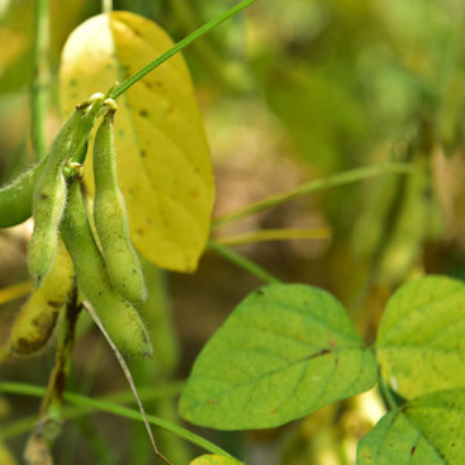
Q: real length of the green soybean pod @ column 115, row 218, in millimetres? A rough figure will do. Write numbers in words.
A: forty-two millimetres
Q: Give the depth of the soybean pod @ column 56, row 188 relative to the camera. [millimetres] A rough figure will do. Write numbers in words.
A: three hundred eight millimetres
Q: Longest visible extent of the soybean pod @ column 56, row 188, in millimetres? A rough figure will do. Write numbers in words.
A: forty-six millimetres
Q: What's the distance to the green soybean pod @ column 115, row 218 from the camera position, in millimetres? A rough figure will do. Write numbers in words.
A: three hundred twelve millimetres
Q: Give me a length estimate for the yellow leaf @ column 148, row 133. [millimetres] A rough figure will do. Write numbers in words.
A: seventy-two millimetres
